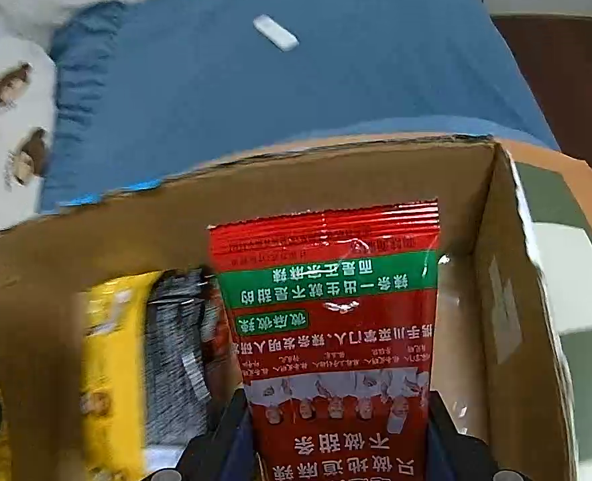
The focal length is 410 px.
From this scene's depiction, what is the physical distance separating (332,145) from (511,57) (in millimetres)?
797

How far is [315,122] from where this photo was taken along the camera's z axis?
780 millimetres

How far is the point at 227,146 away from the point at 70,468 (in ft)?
2.23

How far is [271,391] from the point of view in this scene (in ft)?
0.30

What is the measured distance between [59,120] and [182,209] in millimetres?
1074

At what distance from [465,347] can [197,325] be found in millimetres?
151

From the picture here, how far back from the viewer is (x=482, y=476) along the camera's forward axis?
6.6 cm

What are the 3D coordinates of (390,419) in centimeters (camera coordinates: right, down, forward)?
(2.2, 4.1, 8.9)

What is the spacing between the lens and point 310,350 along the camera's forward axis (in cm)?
9.1

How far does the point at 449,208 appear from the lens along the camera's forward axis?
205 millimetres

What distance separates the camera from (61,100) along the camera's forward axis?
41.74 inches

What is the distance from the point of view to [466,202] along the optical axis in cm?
19.9

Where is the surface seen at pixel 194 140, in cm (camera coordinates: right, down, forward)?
(-21.7, -21.4, 85.2)

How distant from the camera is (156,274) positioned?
0.842ft

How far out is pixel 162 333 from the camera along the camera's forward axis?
0.757 feet

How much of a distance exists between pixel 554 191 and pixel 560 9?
5.885 ft

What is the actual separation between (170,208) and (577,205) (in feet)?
0.85

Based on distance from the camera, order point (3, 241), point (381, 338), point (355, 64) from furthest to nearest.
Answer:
point (355, 64) → point (3, 241) → point (381, 338)

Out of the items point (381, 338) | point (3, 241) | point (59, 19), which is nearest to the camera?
point (381, 338)

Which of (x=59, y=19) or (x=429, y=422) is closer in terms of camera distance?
(x=429, y=422)

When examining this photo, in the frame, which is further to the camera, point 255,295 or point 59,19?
point 59,19

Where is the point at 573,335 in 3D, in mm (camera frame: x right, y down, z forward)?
(152, 49, 188)

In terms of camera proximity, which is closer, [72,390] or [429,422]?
[429,422]
